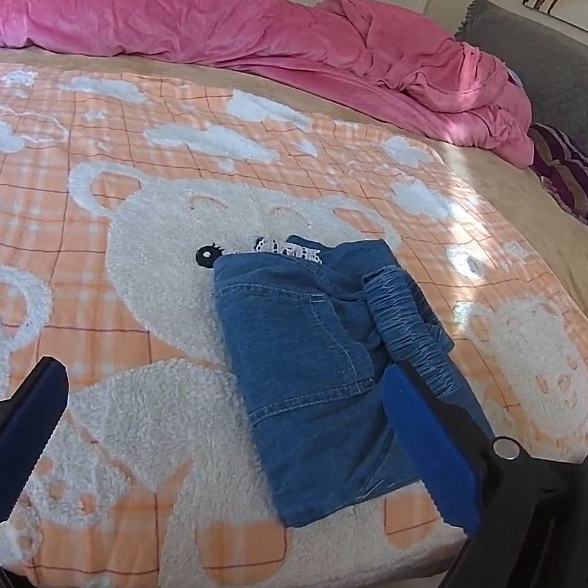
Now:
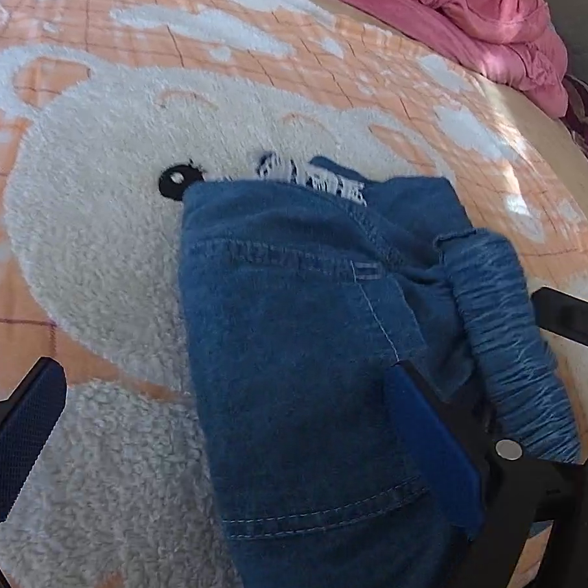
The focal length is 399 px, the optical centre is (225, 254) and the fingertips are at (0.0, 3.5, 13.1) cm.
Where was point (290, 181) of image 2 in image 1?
[273, 252]
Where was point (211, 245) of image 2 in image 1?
[232, 287]
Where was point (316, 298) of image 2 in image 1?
[288, 312]
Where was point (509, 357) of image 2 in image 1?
[399, 331]
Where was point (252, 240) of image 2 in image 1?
[254, 283]
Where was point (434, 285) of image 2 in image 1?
[356, 301]
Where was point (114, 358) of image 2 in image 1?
[183, 348]
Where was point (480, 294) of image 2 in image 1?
[380, 301]
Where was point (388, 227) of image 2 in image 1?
[332, 274]
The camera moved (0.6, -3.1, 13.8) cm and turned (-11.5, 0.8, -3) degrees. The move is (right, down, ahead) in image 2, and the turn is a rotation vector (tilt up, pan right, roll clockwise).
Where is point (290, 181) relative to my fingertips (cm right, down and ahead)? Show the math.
Same point in image 1: (273, 252)
Lens distortion: too large to triangulate
Estimated depth ≈ 17.1 cm
Right of the camera = (x − centre x) × depth ÷ focal length = (290 − 225) × 17.1 ÷ 399 = 2.8 cm
Down from the camera = (y − centre y) × depth ÷ focal length = (181 − 254) × 17.1 ÷ 399 = -3.1 cm
From the fingertips = (right, down, depth) − fingertips = (2.8, -3.1, 17.1) − (0.0, 3.5, 13.1) = (2.8, -6.6, 4.0) cm
Between the fingers? no
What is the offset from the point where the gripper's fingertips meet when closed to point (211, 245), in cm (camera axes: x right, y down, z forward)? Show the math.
Same point in image 1: (232, 287)
Lens distortion: small
With the camera's turn undone = (232, 287) rotated by (11.5, -0.8, 3) degrees = (227, 207)
Parallax in y = 207 − 245 = -38 px
Pixels from centre = 207 − 254 = -47 px
Depth = (focal length × move down − pixels from centre × move ahead) ÷ parallax = (399 × (-3.1) − (-47) × 13.8) ÷ (-38) = (-1236.9 − (-648.6)) ÷ (-38) = -588.3 ÷ (-38) = 15.5 cm
Right of the camera = (x − centre x) × depth ÷ focal length = (211 − 225) × 15.5 ÷ 399 = -0.5 cm
Down from the camera = (y − centre y) × depth ÷ focal length = (245 − 254) × 15.5 ÷ 399 = -0.3 cm
From the fingertips = (right, down, depth) − fingertips = (-0.5, -0.3, 15.5) − (0.0, 3.5, 13.1) = (-0.5, -3.8, 2.4) cm
Between the fingers? no
